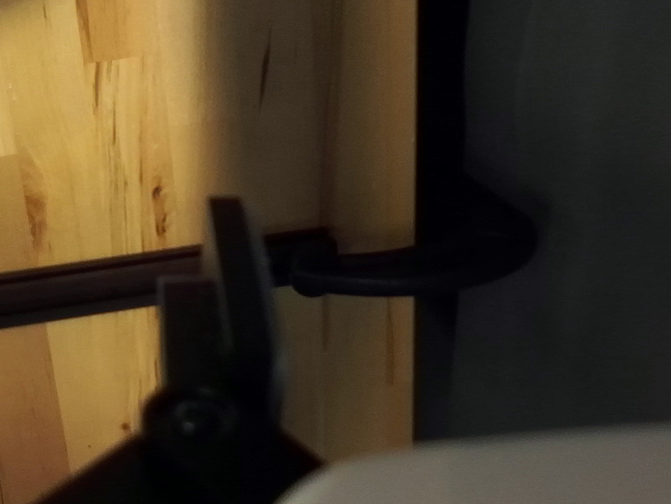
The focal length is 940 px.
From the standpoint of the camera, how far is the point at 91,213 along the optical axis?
43.0 centimetres

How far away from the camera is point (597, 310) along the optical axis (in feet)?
1.62

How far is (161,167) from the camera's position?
1.418 feet

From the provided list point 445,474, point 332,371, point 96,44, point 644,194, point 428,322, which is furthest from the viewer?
point 428,322

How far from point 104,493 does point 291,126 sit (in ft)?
1.17

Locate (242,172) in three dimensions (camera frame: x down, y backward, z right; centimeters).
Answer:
(-3.8, -44.7, -4.4)

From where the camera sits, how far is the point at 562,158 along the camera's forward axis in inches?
19.50

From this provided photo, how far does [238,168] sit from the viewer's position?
17.53 inches

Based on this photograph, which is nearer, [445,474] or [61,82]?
[445,474]

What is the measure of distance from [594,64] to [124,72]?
21.4cm

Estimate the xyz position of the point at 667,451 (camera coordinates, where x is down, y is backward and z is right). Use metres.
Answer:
(0.016, -0.084, 0.026)

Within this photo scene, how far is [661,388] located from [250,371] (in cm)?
39.3

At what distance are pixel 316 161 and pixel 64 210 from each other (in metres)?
0.12

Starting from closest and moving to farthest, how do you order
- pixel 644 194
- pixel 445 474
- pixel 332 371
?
pixel 445 474 → pixel 644 194 → pixel 332 371

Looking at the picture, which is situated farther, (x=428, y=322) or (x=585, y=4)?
(x=428, y=322)

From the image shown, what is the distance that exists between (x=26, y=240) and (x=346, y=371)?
0.607 feet

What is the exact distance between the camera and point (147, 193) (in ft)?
1.43

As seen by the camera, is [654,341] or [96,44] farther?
[654,341]

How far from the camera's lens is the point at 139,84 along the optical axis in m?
0.41

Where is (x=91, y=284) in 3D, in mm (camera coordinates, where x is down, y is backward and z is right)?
(15, -432, -114)

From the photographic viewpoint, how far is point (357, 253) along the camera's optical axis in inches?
18.40

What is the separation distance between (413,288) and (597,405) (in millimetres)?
128

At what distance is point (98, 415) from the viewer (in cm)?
47.3
